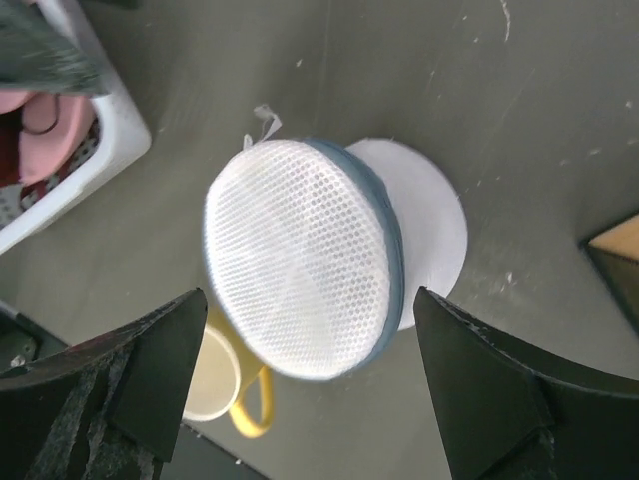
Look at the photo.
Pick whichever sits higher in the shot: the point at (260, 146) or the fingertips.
The point at (260, 146).
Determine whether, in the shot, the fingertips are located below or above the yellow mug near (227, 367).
Above.
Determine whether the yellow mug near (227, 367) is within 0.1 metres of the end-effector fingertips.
No.
